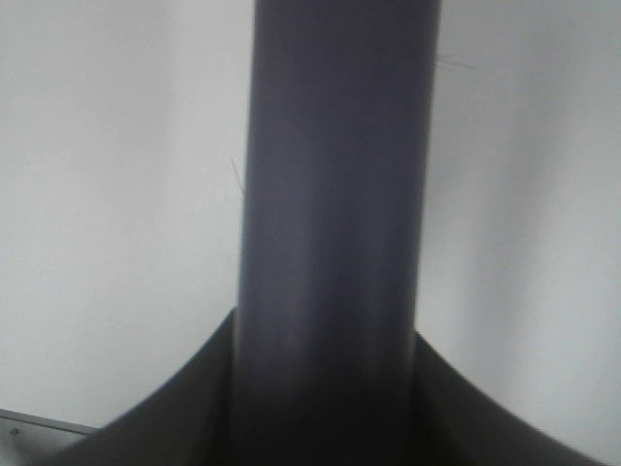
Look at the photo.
Query: What is the distance between the camera and point (572, 22)? Report lengths in cm.
Result: 23.9
Query: For this image, determine the depth of point (464, 56). Report lengths in cm.
Result: 25.0
Query: If I drew a straight line from point (572, 22) to point (464, 56), how long would it be? Report lengths in cm.
Result: 5.2
